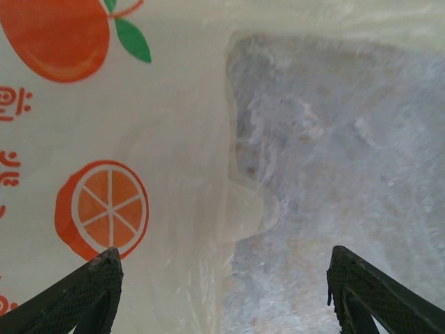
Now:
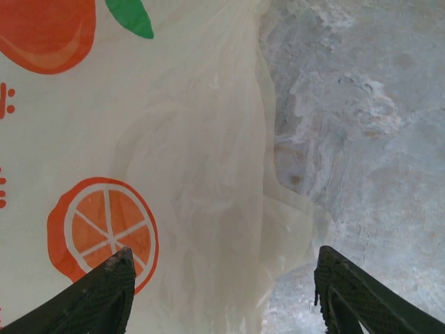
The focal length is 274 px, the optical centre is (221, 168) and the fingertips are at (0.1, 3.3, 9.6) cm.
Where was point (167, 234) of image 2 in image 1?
[156, 206]
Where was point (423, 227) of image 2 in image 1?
[339, 205]
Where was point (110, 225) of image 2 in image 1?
[110, 198]
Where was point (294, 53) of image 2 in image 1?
[250, 81]
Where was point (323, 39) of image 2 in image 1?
[270, 72]
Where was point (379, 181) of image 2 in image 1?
[309, 172]
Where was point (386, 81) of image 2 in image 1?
[312, 103]
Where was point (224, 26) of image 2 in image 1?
[202, 58]
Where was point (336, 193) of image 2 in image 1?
[280, 181]
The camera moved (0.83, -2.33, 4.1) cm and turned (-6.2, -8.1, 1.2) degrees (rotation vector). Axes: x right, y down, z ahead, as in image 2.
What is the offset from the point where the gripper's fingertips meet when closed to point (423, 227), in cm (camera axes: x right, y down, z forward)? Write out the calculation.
Same point in image 1: (339, 205)
Lens distortion: small
Corrected for the turn = (339, 205) rotated by (6.2, 8.1, -1.2) degrees = (387, 174)
Disparity in y = 174 - 227 = -53 px
Pixels from centre = 174 - 168 = 6 px
Depth = (focal length × move down - pixels from centre × move ahead) / disparity = (274 × (-2.33) - 6 × 4.1) / (-53) = (-638.42 - 24.6) / (-53) = -663.02 / (-53) = 12.5 cm
Right of the camera = (x - centre x) × depth / focal length = (423 - 221) × 12.5 / 274 = 9.2 cm
Down from the camera = (y - centre y) × depth / focal length = (227 - 168) × 12.5 / 274 = 2.7 cm
Offset = (right, down, depth) - fingertips = (9.2, 2.7, 12.5) - (0.1, 3.3, 9.6) = (9.1, -0.6, 2.9) cm
Between the fingers? no
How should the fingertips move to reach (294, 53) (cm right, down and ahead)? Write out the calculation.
Same point in image 1: (250, 81)
Lens distortion: small
Corrected for the turn = (250, 81) rotated by (6.2, 8.1, -1.2) degrees = (290, 43)
Disparity in y = 43 - 53 = -10 px
Pixels from centre = 43 - 168 = -125 px
Depth = (focal length × move down - pixels from centre × move ahead) / disparity = (274 × (-2.33) - (-125) × 4.1) / (-10) = (-638.42 - (-512.5)) / (-10) = -125.92 / (-10) = 12.6 cm
Right of the camera = (x - centre x) × depth / focal length = (294 - 221) × 12.6 / 274 = 3.4 cm
Down from the camera = (y - centre y) × depth / focal length = (53 - 168) × 12.6 / 274 = -5.3 cm
Offset = (right, down, depth) - fingertips = (3.4, -5.3, 12.6) - (0.1, 3.3, 9.6) = (3.3, -8.6, 3.0) cm
Between the fingers? no
